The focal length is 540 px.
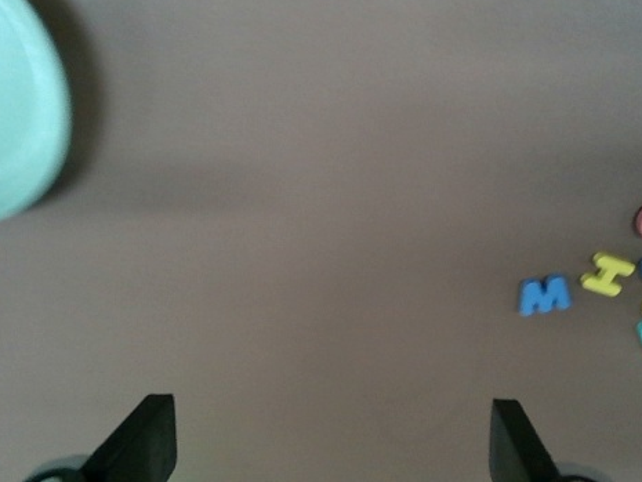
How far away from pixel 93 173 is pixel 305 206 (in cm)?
15.2

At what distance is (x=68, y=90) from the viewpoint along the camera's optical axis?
0.36m

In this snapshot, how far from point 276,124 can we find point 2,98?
179 millimetres

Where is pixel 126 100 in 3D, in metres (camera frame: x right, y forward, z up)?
(-0.129, 0.366, 0.094)

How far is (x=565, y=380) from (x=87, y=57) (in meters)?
0.46

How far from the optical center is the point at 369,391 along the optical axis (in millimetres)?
478

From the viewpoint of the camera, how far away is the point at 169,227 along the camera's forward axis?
0.41 meters

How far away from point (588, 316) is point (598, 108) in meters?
0.18

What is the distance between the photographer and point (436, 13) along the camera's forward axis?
12.90 inches

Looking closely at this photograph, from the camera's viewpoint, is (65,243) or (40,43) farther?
(65,243)

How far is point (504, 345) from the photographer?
44.8 cm

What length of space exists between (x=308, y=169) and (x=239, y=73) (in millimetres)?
79

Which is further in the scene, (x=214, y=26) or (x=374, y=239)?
(x=374, y=239)

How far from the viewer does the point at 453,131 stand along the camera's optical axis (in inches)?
14.30

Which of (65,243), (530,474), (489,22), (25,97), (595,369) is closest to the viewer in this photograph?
(530,474)

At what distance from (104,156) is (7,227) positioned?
100mm

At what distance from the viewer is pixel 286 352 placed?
462mm

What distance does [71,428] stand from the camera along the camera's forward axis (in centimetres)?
51.5

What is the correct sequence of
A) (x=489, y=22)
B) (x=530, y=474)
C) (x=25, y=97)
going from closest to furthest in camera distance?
(x=530, y=474) < (x=489, y=22) < (x=25, y=97)

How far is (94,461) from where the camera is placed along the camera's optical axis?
0.12 meters

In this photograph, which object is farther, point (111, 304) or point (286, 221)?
point (111, 304)

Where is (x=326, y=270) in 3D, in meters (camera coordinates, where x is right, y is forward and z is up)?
(0.005, 0.421, -0.022)

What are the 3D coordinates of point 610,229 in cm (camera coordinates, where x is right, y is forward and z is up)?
(22.3, 39.2, 0.8)
